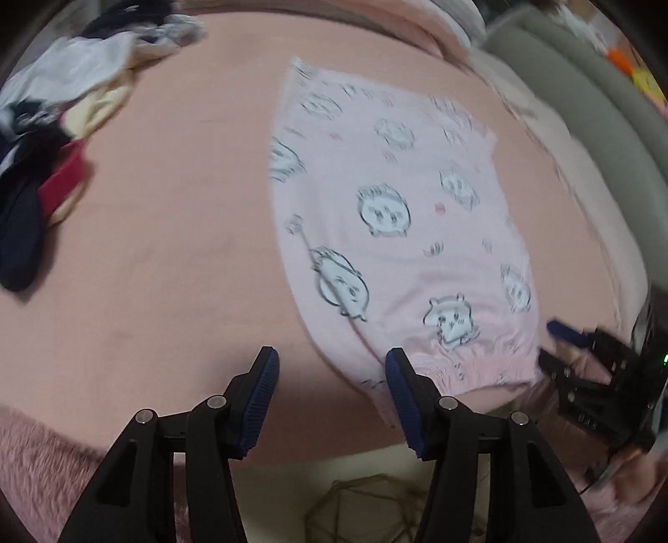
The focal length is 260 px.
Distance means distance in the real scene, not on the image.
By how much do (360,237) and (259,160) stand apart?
9.0 centimetres

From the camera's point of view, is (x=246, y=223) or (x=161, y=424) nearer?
(x=161, y=424)

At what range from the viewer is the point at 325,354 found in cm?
12.6

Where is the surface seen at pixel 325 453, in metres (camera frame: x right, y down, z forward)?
(-0.002, 0.085, 0.110)

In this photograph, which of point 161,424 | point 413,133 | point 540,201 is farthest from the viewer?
point 540,201

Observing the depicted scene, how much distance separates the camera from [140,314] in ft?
0.359

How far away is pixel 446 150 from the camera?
0.749 feet

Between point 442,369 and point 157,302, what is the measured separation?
0.164 meters

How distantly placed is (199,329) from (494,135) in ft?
1.524

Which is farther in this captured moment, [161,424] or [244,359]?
[244,359]

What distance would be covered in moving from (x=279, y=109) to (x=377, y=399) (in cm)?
23.5

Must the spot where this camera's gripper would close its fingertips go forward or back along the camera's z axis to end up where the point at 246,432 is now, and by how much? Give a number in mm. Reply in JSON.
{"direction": "back", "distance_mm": 63}

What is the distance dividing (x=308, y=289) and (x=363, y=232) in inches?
2.05

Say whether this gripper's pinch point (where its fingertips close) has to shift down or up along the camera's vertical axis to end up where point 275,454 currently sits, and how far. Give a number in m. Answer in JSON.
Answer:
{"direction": "down", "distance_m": 0.048}

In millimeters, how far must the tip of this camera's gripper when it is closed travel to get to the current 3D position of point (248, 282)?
56

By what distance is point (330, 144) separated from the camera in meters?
0.183

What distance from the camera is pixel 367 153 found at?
189mm

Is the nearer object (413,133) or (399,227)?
(399,227)

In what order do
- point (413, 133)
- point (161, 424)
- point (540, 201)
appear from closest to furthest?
1. point (161, 424)
2. point (413, 133)
3. point (540, 201)

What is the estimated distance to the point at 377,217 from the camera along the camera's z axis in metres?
0.165

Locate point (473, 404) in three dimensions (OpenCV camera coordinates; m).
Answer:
(0.094, 0.078, 0.138)

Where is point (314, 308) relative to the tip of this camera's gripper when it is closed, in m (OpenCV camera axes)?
(-0.008, -0.023, 0.003)

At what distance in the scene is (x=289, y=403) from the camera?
0.115 meters

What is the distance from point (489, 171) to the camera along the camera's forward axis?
243 mm

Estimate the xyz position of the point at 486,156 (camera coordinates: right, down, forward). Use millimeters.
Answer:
(200, -167, 257)

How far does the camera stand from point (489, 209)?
8.33 inches

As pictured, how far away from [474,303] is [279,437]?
149 millimetres
